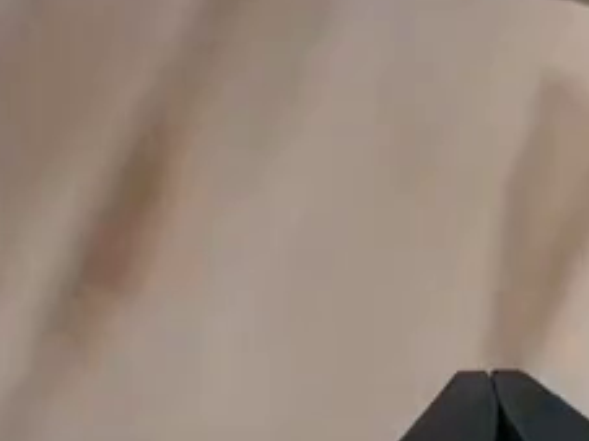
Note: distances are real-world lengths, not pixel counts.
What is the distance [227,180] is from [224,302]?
0.031m

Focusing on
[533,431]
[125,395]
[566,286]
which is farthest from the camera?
[566,286]

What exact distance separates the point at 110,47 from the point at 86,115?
1.9 centimetres

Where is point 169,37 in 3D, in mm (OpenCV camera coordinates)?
(-31, -46, 223)

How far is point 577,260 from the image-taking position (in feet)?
0.710

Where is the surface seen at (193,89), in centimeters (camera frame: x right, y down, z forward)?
(-2.4, -3.3, 21.9)

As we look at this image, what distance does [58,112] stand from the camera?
213 millimetres

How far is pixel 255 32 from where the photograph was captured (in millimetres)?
227

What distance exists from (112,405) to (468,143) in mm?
111

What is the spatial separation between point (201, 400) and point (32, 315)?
4.2cm

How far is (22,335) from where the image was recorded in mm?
194

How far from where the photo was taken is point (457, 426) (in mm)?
84

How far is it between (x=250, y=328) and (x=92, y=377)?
36 mm

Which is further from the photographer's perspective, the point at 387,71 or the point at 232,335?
the point at 387,71

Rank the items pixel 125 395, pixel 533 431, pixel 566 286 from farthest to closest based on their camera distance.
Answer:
pixel 566 286 → pixel 125 395 → pixel 533 431

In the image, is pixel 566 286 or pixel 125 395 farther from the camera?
pixel 566 286

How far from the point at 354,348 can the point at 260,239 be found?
0.114ft

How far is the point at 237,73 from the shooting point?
0.222m

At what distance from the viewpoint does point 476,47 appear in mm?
234

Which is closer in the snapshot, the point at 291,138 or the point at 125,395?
the point at 125,395

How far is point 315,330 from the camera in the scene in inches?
7.94

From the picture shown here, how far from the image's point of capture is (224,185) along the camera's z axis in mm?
211

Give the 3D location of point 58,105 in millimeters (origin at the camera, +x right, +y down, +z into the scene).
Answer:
(-55, -27, 213)
